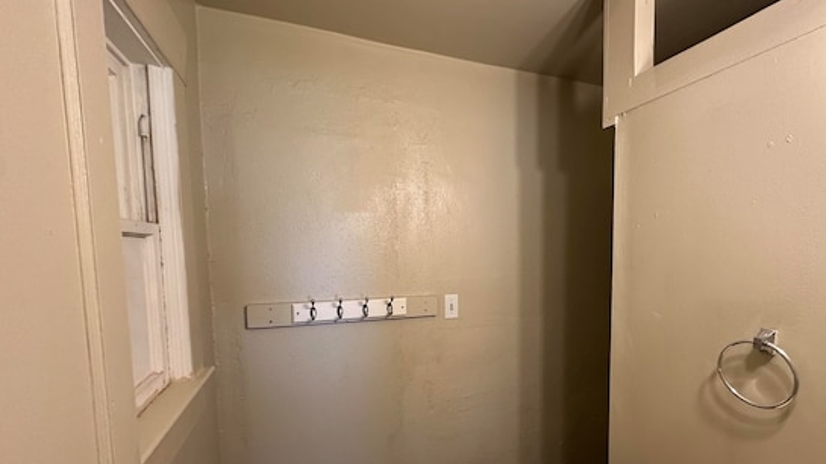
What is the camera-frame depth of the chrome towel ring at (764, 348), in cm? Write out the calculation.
Opposite edges: (738, 339), (777, 410)
Real span parallel to the image plane ≈ 18.5 cm
Span in the image = √((777 - 738)² + (410 - 339)²) = 81 px
Focal length ≈ 390 px
Depth = focal length × real span / span in the image = 390 × 18.5 / 81 = 89.1 cm
